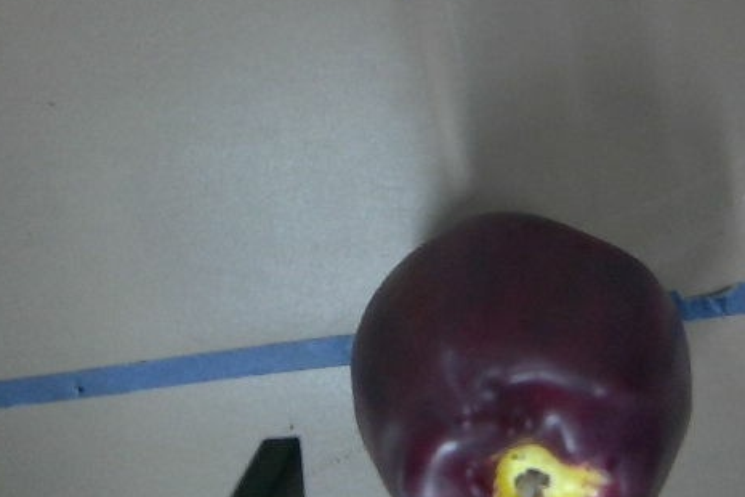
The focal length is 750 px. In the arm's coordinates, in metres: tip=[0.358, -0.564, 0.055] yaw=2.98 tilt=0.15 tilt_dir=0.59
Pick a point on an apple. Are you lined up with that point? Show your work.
Apple: at (521, 361)
Spot straight below the gripper: (524, 449)
Gap right in the image ≈ 0.000 m
Gap up in the image ≈ 0.024 m
Image right, in the arm's axes = (cos(yaw), sin(yaw)) = (cos(2.98), sin(2.98)) = (-0.987, 0.161)
Image up, in the arm's axes = (-sin(yaw), cos(yaw)) = (-0.161, -0.987)
Move = gap right · image right + gap up · image up = 0.000 · (-0.987, 0.161) + 0.024 · (-0.161, -0.987) = (-0.004, -0.024) m
Goal = tip + move = (0.358, -0.564) + (-0.004, -0.024) = (0.354, -0.588) m
Distance to move = √((-0.004)² + (-0.024)²) = 0.024 m
Lined up (within 0.02 m)? 0.024 ≥ 0.02, so no
